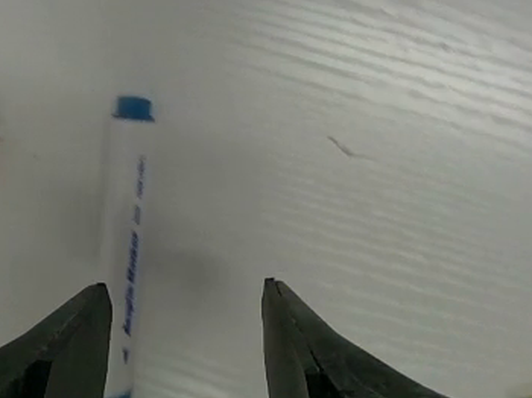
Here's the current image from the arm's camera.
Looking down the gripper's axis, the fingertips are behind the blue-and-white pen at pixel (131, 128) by 2 in.
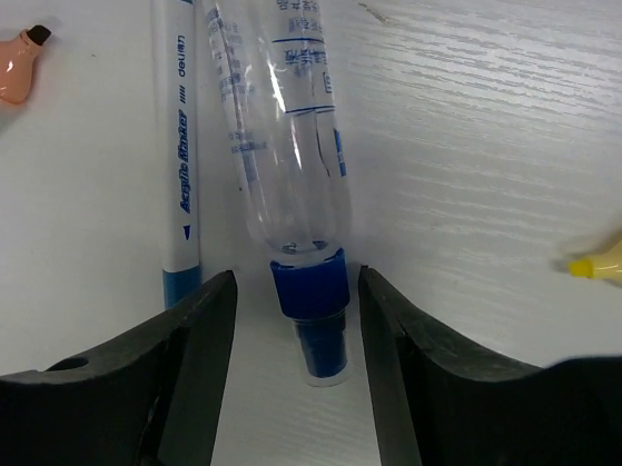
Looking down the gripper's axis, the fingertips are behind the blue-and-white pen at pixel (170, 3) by 2 in.
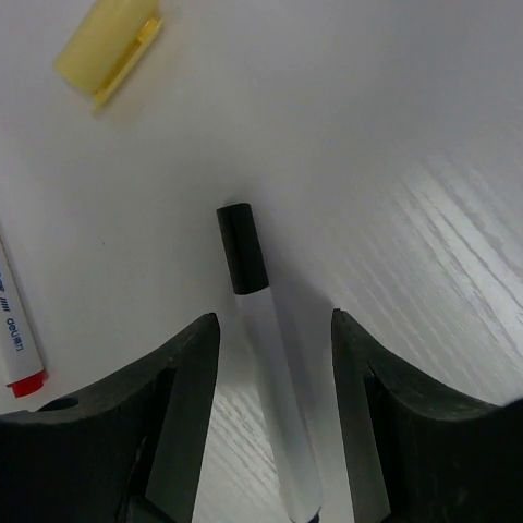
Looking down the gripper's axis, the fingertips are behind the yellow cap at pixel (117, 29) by 2 in.
